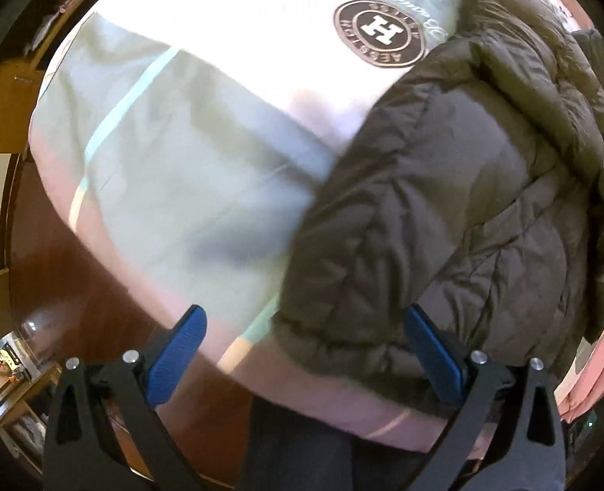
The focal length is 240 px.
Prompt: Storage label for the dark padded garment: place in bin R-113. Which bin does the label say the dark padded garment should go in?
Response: The label says it should go in bin R-113.

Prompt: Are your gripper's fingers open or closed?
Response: Your gripper's fingers are open, with a wide gap between them.

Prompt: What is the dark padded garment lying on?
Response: It is lying on a smooth, pale cloth-like cover with grey, pink and white areas.

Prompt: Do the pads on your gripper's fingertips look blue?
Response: Yes, both fingertips have blue pads.

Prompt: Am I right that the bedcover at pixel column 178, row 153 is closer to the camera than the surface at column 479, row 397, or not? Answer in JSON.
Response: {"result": false}

